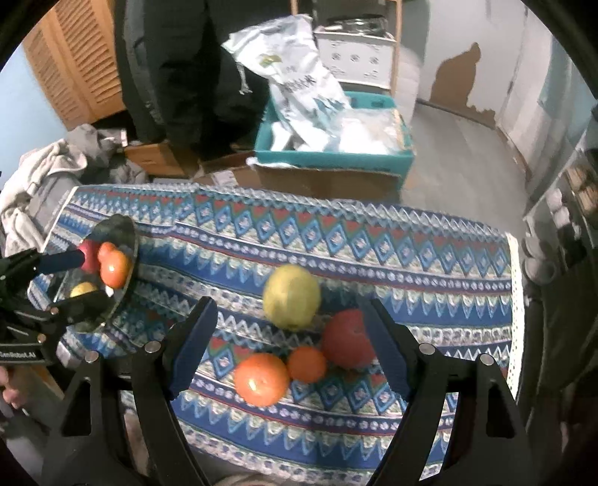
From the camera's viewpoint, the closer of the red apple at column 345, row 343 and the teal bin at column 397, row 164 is the red apple.
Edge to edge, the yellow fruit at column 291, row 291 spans 2.6 inches.
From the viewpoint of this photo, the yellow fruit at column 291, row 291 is 9.9 inches away.
